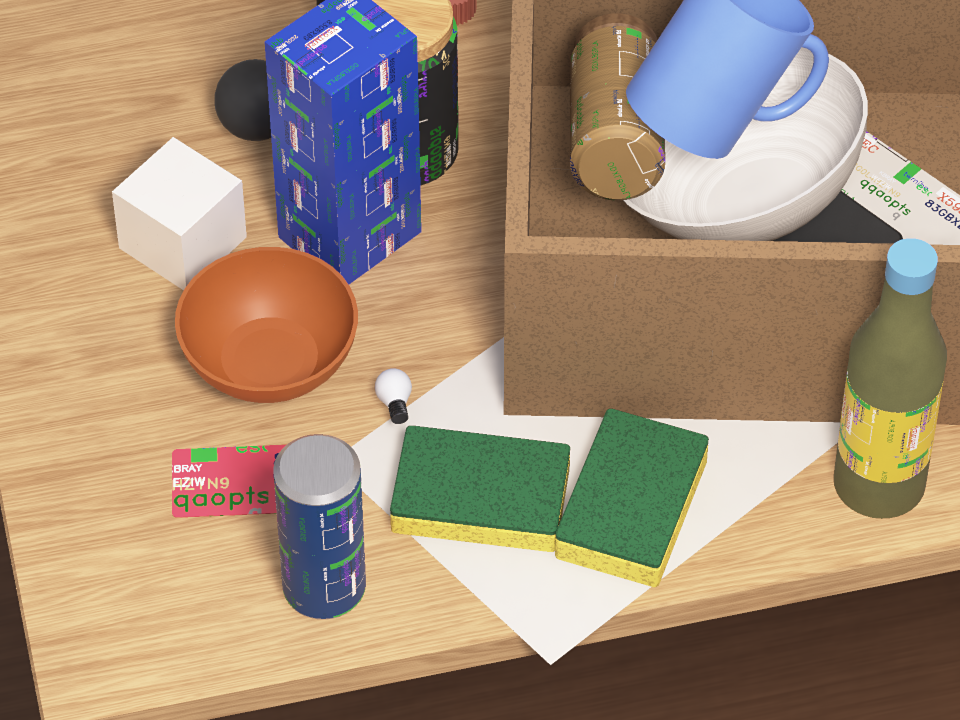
| the box near (345, 134) distance to camera (centimeters) | 236 |
| the bulb near (394, 393) distance to camera (centimeters) | 240 |
| the bowl near (266, 323) distance to camera (centimeters) | 246 |
| viewer distance to the spot at (869, 199) (centimeters) | 248 |
| the card near (224, 481) distance from viewpoint (centimeters) | 239 |
| camera-to-spot at (260, 350) distance (centimeters) | 245 |
| the spot at (494, 142) camera distance (centimeters) | 256 |
